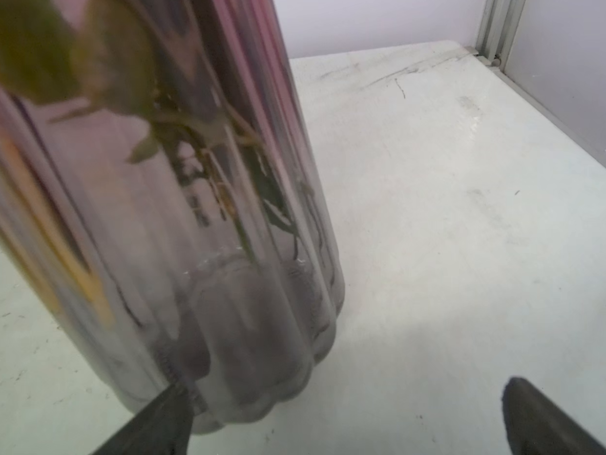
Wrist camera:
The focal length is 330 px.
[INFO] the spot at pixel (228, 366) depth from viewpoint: 11 cm
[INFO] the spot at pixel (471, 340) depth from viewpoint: 15 cm
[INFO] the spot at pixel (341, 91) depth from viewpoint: 31 cm
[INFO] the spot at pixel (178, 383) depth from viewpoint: 10 cm
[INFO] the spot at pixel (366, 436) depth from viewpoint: 13 cm
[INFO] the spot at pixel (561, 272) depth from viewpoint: 17 cm
